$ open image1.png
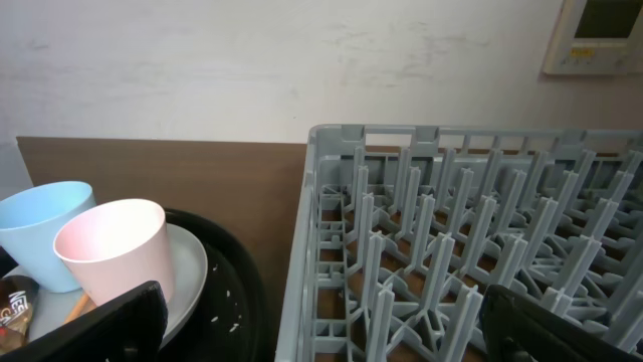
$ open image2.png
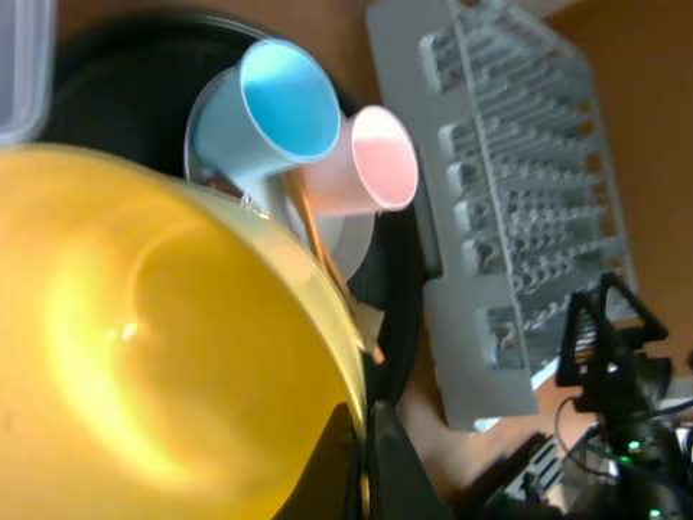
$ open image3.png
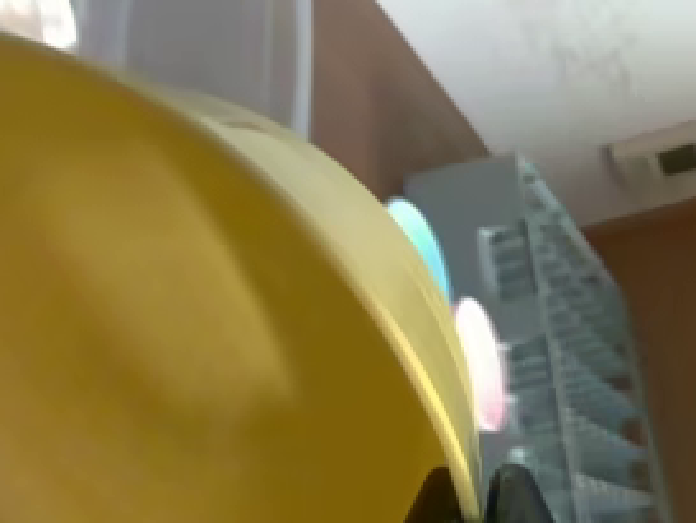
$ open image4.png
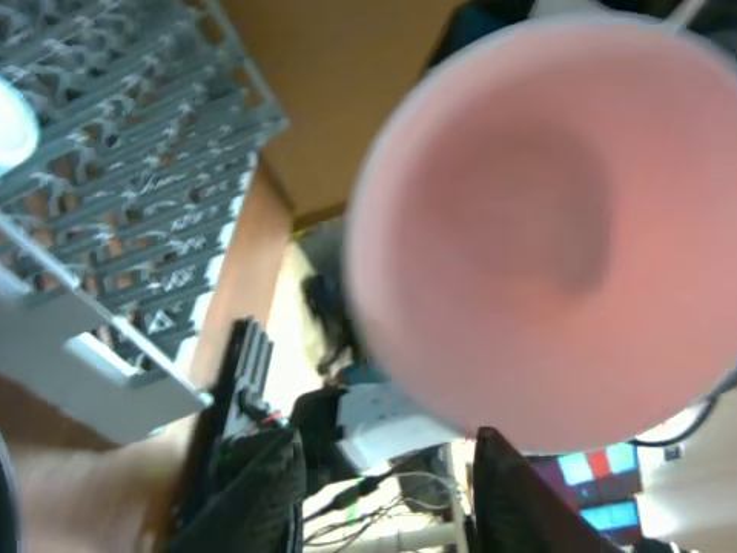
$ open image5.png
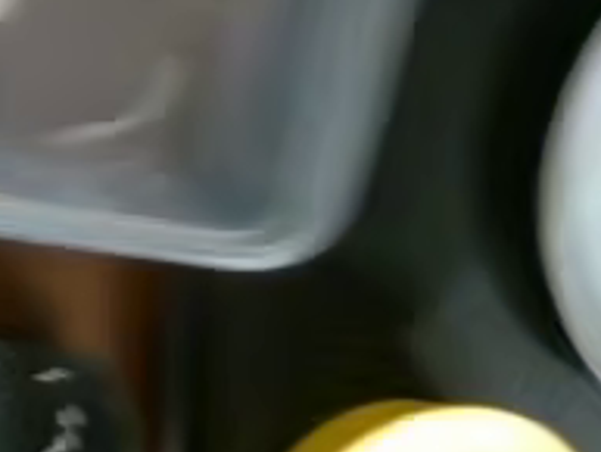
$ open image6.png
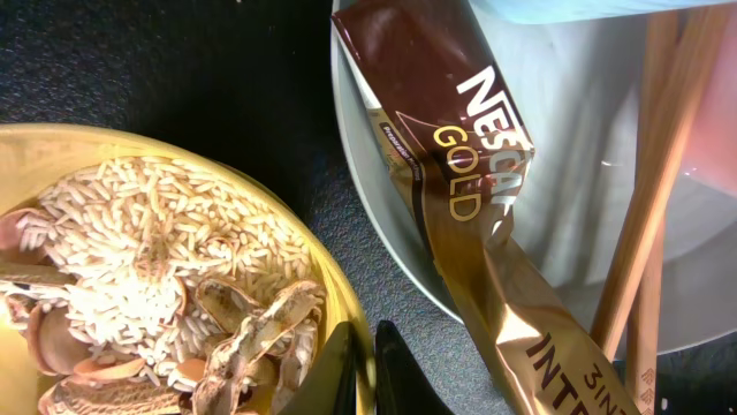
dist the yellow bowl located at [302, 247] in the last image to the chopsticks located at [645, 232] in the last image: 9.8 centimeters
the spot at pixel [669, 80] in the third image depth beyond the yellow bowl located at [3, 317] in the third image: 77.4 centimeters
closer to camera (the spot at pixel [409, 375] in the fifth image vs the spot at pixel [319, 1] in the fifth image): the spot at pixel [319, 1] in the fifth image
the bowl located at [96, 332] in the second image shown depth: 13.3 centimeters
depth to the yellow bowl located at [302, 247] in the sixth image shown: 11.2 centimeters
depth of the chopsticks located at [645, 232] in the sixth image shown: 10.4 centimeters
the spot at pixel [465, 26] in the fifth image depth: 34.0 centimeters
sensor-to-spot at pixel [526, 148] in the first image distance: 41.6 centimeters
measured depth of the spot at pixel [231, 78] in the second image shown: 29.3 centimeters
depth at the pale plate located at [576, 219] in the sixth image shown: 13.1 centimeters
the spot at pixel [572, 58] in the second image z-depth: 79.0 centimeters
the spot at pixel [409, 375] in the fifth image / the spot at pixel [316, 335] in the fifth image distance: 3.8 centimeters
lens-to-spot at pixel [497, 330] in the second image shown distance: 47.0 centimeters
